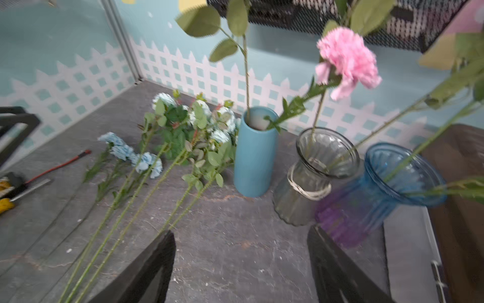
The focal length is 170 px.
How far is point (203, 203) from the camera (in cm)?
43.7
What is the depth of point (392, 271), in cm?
34.5
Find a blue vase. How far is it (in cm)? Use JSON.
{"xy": [256, 142], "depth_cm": 31.4}
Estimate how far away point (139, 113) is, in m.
0.635
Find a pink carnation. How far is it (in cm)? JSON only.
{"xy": [343, 51], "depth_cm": 16.2}
